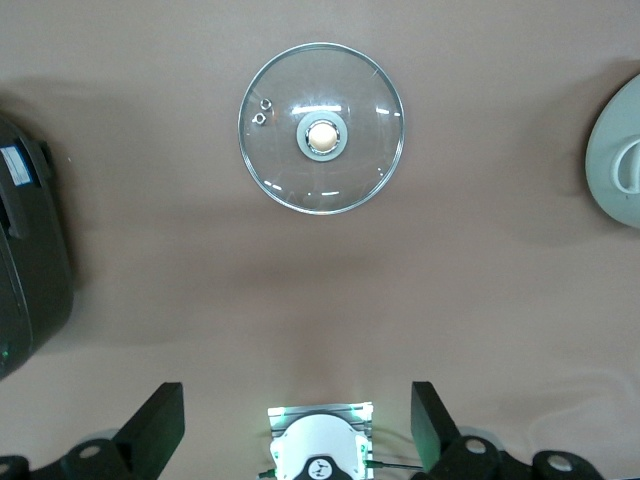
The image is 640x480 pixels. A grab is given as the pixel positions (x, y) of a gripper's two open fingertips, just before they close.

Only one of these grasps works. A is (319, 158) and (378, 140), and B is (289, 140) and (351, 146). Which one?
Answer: B

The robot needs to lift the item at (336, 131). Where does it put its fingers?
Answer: [[292, 128], [347, 149]]

